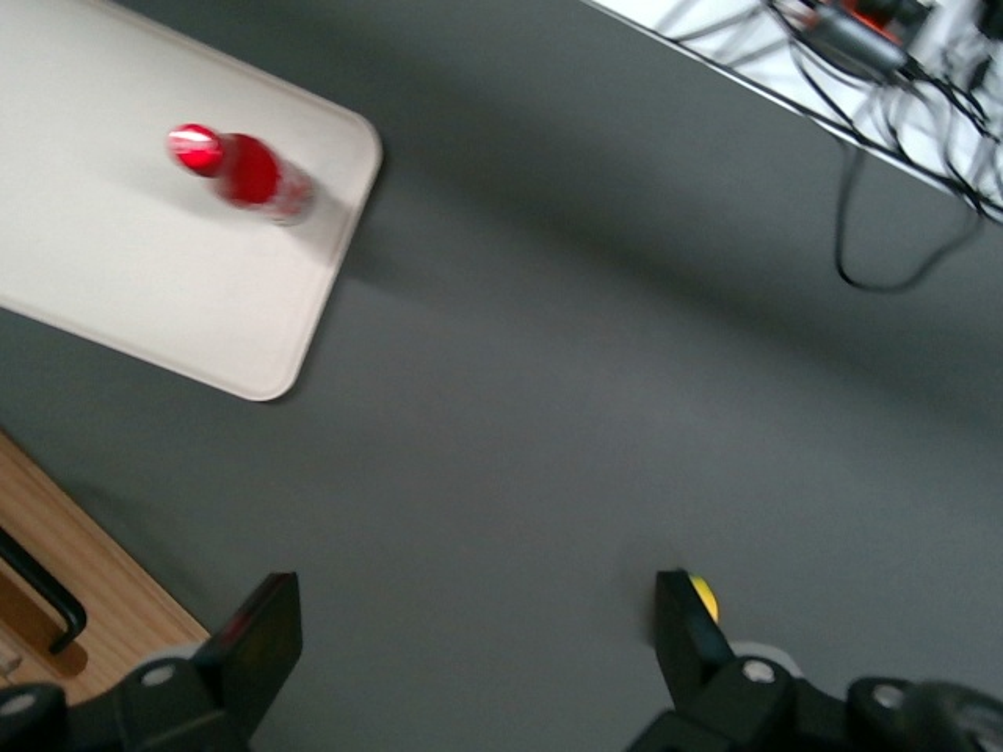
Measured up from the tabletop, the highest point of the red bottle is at 6 inches.
